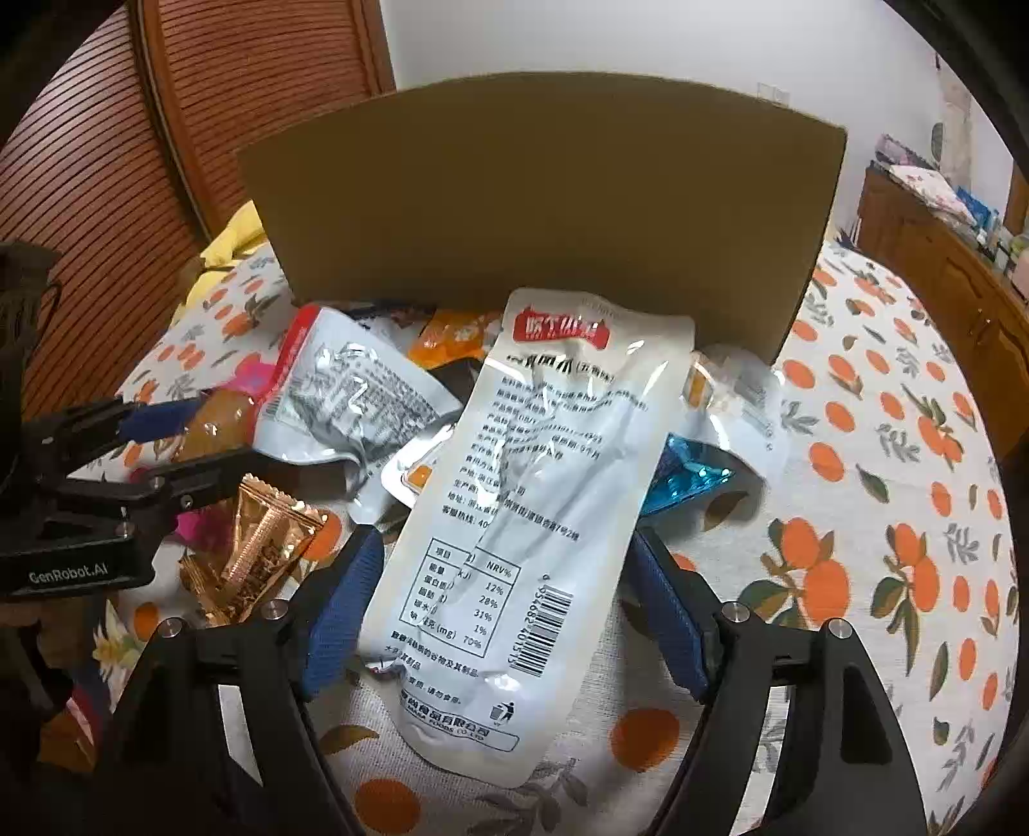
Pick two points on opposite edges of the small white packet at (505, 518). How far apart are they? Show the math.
Physical size ≈ 6.2 cm
Endpoints: (424, 487), (621, 564)
Size in the image = √((621 - 424)² + (564 - 487)²) = 212 px
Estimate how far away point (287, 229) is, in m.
0.198
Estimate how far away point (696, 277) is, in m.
0.146
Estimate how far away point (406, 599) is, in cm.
10.2
